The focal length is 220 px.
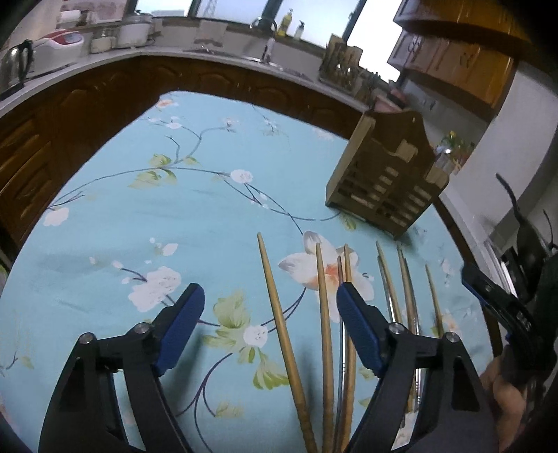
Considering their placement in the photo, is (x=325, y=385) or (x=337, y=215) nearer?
(x=325, y=385)

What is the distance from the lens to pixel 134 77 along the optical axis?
87.3 cm

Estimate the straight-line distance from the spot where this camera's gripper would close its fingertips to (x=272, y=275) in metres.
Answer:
0.065

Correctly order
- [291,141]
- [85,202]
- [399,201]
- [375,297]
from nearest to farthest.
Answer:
[85,202], [375,297], [399,201], [291,141]

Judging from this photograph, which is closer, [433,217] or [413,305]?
[413,305]

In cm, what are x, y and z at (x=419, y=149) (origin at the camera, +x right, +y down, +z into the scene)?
(23.2, -12.2, 25.5)

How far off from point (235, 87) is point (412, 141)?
3.554ft

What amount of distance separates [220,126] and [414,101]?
5.923 feet

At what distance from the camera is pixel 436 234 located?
38.7 centimetres

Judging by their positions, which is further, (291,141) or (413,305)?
(291,141)

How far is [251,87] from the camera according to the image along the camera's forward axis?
1.014 meters

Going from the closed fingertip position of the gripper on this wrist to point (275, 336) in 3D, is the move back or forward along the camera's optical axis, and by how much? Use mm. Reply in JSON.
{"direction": "forward", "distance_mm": 26}

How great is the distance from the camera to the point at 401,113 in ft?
0.765

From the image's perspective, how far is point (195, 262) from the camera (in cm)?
17.7

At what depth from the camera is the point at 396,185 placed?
0.250 m

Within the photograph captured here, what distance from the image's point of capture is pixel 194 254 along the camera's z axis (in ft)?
0.595

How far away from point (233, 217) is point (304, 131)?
1.159ft

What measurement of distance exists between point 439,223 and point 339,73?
131.4 cm

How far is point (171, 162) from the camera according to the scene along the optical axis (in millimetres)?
252

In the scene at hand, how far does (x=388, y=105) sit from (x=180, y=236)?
5.580 ft

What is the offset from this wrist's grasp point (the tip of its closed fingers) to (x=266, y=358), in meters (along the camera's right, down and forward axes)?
(-0.001, 0.063, 0.012)

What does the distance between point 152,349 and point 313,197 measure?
27.6 cm

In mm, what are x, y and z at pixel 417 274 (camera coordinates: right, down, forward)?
(229, 69, 270)

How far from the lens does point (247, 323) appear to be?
0.157 m

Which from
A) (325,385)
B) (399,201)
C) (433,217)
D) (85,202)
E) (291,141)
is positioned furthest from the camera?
(433,217)

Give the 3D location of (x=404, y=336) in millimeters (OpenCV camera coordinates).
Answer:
(51, 41, 62)

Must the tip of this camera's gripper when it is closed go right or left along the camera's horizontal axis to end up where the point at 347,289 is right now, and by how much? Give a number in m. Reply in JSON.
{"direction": "right", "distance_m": 0.040}
